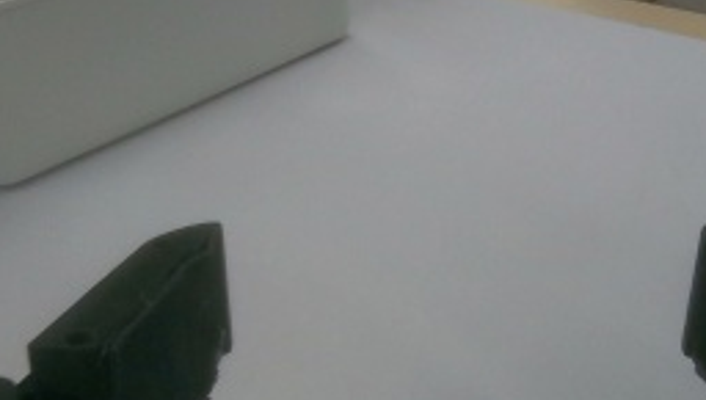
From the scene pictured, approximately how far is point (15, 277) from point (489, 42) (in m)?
0.321

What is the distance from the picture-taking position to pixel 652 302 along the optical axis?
0.219 metres

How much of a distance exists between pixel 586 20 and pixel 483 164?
0.641 feet

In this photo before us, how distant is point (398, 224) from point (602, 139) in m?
0.123

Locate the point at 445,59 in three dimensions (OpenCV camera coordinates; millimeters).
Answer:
(64, -96, 409)

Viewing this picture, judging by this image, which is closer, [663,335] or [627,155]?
[663,335]

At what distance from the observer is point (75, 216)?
1.049ft

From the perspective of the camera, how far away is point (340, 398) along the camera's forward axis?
0.209 m

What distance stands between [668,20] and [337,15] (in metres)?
0.259

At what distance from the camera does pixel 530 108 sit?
0.343 meters

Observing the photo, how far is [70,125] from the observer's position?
1.145ft

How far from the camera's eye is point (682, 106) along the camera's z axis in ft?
1.054

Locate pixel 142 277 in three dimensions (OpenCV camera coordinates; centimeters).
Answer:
(-2.7, 1.0, 7.9)

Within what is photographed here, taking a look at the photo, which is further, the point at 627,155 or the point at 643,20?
the point at 643,20

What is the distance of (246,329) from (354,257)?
0.056m

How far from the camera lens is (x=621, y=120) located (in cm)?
32.1

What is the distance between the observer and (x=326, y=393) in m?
0.211

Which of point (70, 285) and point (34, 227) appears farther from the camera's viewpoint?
point (34, 227)

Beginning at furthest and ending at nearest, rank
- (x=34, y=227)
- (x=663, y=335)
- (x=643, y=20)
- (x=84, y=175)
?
(x=643, y=20), (x=84, y=175), (x=34, y=227), (x=663, y=335)

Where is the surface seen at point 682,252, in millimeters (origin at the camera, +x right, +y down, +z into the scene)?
(136, 22, 236)

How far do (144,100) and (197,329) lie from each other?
31.3cm

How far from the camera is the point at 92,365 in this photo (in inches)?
2.53

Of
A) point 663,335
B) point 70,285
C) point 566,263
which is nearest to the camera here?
point 663,335
